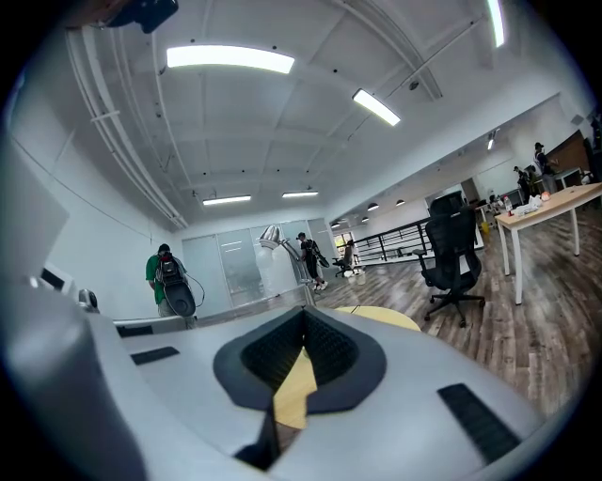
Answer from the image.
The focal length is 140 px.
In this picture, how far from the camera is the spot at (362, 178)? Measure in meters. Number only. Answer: 4.10
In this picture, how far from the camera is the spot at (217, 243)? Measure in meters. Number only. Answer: 4.12
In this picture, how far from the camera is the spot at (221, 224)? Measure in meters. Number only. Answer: 4.29
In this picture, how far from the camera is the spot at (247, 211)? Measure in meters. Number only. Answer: 4.75
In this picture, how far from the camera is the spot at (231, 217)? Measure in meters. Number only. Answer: 4.48
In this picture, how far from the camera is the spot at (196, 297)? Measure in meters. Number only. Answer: 3.47
